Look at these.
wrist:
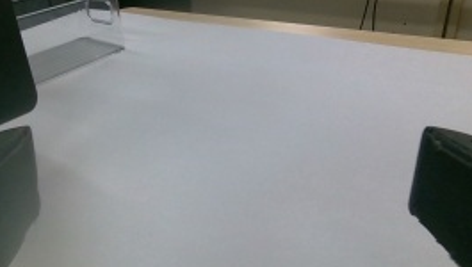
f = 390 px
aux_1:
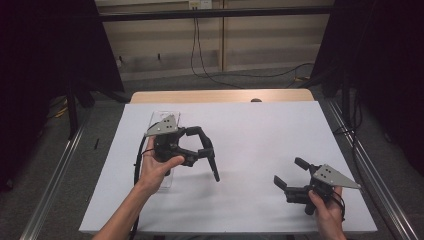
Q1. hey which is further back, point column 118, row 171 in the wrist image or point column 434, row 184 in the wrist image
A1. point column 118, row 171 in the wrist image

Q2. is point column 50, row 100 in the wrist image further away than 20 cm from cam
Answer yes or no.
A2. yes

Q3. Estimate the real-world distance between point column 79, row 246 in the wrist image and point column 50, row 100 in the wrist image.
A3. 20.2 cm

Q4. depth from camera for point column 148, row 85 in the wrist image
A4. 36.8 cm

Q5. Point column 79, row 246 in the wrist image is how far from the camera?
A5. 20.1 cm

